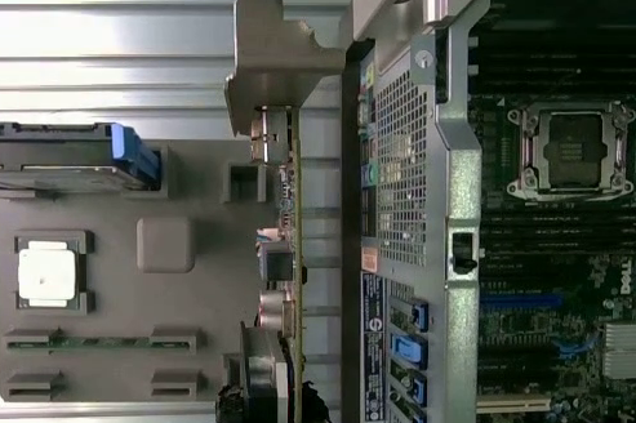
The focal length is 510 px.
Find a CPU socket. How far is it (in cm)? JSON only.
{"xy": [574, 143], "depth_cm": 38.9}
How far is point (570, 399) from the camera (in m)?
0.407
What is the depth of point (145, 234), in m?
0.259
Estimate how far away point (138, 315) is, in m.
0.401
